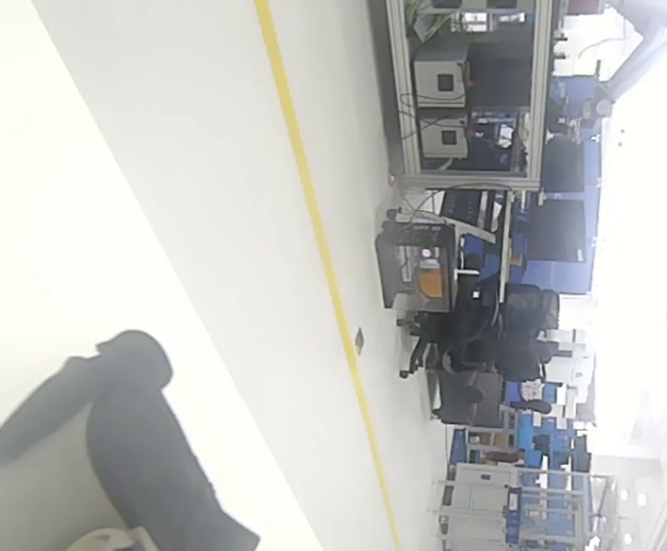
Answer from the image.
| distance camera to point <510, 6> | 2.86 meters. |
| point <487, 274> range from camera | 3.62 meters. |
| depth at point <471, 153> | 3.36 meters. |
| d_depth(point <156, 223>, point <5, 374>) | 1.19 meters. |
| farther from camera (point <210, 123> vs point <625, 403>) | Point <625, 403>. |
